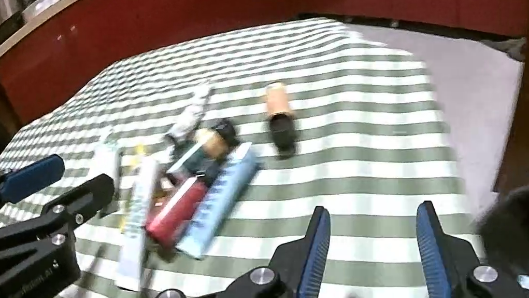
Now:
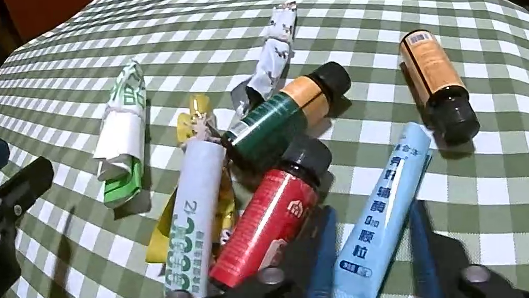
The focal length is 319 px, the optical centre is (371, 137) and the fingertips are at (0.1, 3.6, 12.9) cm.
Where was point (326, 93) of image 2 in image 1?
[222, 137]
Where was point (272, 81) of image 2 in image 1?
[185, 132]
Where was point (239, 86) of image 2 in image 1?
[166, 136]
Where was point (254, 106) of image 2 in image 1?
[179, 149]
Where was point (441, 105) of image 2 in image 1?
[272, 127]
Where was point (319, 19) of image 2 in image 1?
[228, 88]
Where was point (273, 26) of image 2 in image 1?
[194, 97]
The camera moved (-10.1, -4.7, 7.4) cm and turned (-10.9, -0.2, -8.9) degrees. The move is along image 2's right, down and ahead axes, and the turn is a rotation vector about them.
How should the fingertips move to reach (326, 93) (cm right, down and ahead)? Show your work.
In image 1: (222, 137)
Lens distortion: too large to triangulate
Depth ≈ 15.5 cm
Right of the camera = (x - centre x) · depth / focal length = (326 - 371) · 15.5 / 319 = -2.2 cm
Down from the camera = (y - centre y) · depth / focal length = (93 - 137) · 15.5 / 319 = -2.1 cm
Offset = (right, down, depth) - fingertips = (-2.2, -2.1, 15.5) - (0.1, 3.6, 12.9) = (-2.3, -5.7, 2.6) cm
Between the fingers? no
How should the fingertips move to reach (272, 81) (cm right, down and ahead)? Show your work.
In image 1: (185, 132)
Lens distortion: too large to triangulate
Depth ≈ 15.9 cm
Right of the camera ≈ -5.2 cm
Down from the camera ≈ -2.9 cm
Offset = (right, down, depth) - fingertips = (-5.2, -2.9, 15.9) - (0.1, 3.6, 12.9) = (-5.3, -6.5, 3.0) cm
Between the fingers? no
